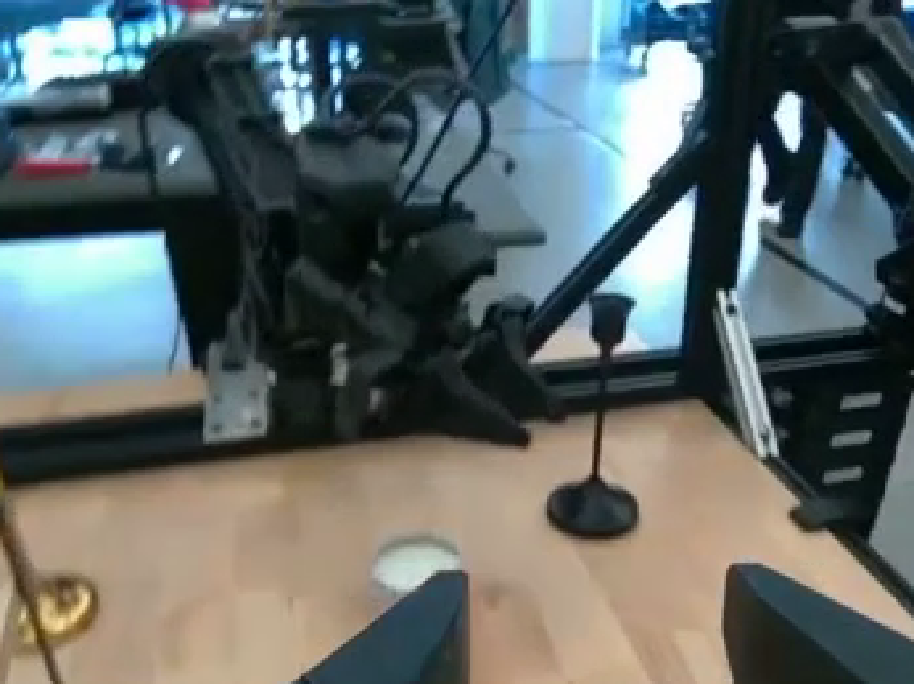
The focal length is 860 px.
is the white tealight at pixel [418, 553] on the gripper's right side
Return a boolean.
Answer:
False
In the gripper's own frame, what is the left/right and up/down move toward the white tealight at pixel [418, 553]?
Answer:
7.2 centimetres to the left; 19.7 centimetres down.
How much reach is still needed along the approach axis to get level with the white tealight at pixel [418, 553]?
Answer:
39.8 centimetres.
